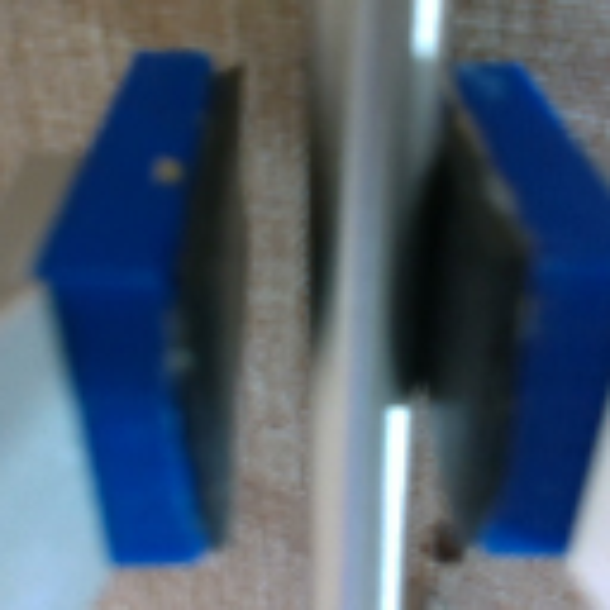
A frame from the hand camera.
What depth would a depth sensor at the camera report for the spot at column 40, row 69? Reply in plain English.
86mm or so.
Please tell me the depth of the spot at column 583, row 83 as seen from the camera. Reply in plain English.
That's 75mm.
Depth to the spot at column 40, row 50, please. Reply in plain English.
Roughly 85mm from the viewpoint.
